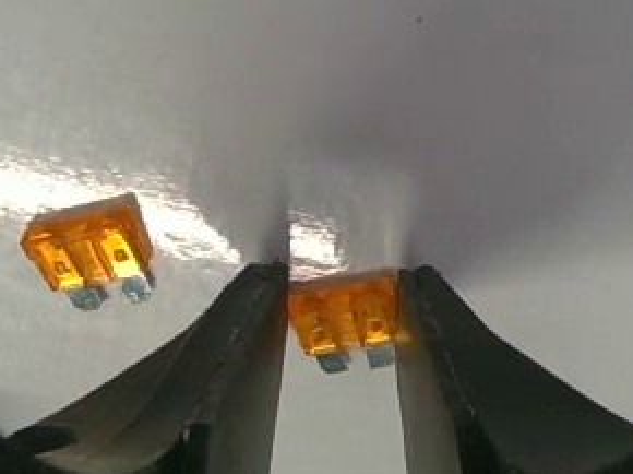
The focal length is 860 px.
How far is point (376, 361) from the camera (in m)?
0.161
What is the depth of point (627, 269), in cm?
15.2
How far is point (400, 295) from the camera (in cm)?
14.0
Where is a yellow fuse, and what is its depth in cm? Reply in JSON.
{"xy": [90, 247], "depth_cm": 14.4}
